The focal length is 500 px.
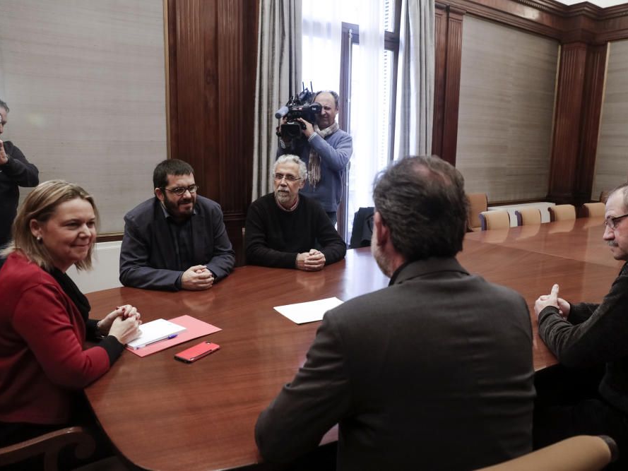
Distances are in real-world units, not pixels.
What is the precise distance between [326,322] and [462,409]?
283 millimetres

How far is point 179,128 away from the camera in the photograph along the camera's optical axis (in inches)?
145

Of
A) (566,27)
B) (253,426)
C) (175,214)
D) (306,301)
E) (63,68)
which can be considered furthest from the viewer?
(566,27)

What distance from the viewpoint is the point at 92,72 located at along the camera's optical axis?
3322 millimetres

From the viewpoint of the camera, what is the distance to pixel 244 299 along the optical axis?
1.96 metres

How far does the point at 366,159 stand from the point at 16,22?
2.83 m

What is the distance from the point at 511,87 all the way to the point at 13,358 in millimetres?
6131

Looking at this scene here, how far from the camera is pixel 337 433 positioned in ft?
3.62

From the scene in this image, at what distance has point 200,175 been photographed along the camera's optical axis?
3.81 metres

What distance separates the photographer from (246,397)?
1224mm

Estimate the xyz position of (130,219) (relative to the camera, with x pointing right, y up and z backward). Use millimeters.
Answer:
(-834, 74, -2320)

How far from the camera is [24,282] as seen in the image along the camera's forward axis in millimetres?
1306

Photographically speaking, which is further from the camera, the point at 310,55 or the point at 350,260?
the point at 310,55

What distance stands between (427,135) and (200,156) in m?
2.37

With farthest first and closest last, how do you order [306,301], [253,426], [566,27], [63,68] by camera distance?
1. [566,27]
2. [63,68]
3. [306,301]
4. [253,426]

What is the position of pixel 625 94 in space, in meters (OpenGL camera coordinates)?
(3.96, 1.79, -6.30)

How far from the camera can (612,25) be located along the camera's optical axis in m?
6.31

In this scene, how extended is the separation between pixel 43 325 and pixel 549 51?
22.6ft

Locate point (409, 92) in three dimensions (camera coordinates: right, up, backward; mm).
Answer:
(922, 1379, -4850)

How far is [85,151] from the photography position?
336 cm

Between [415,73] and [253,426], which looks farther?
[415,73]

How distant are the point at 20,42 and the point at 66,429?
2724mm

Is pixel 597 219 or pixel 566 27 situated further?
pixel 566 27
